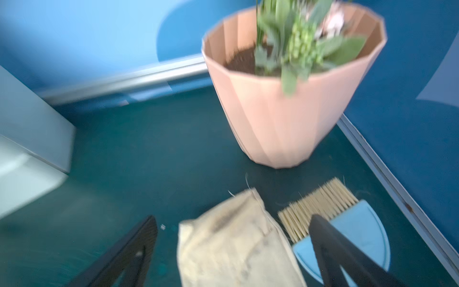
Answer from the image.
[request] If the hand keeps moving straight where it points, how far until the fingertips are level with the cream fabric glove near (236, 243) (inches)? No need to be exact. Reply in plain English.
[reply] Moving straight along its axis, the tool tip reaches the level of the cream fabric glove near (236, 243) after 3 in.
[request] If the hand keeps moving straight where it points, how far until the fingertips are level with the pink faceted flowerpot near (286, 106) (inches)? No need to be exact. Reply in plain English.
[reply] Moving straight along its axis, the tool tip reaches the level of the pink faceted flowerpot near (286, 106) after 4 in.
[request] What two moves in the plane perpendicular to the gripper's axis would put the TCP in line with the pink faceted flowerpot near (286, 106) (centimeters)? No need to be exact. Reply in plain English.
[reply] The in-plane displacement from the gripper axis to the pink faceted flowerpot near (286, 106) amounts to 5 cm right and 4 cm up.
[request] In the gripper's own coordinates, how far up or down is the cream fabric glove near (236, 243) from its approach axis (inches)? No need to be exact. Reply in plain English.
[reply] The up/down offset of the cream fabric glove near (236, 243) from the tool axis, in the end effector's frame, is 5 in down.
